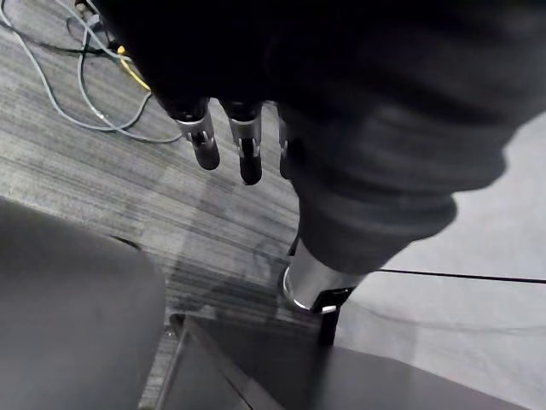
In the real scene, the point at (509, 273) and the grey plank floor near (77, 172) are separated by 84.1 centimetres, point to point.
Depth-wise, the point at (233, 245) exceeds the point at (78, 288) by 52.6 centimetres.
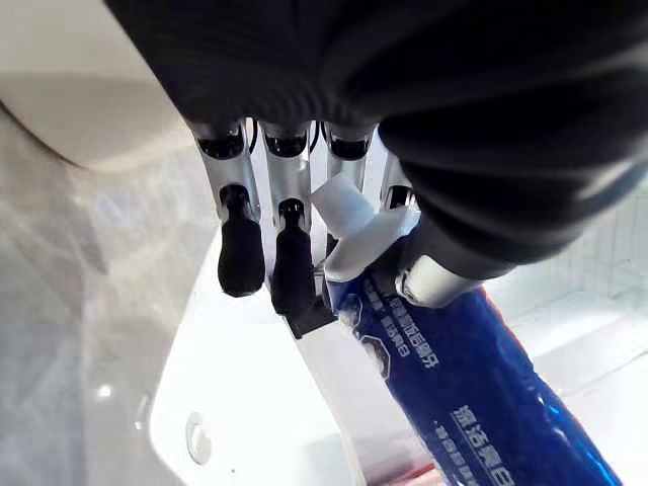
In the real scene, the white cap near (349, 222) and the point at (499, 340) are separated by 5.9 centimetres, point to point.
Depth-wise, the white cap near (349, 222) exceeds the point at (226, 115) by 2.9 centimetres.
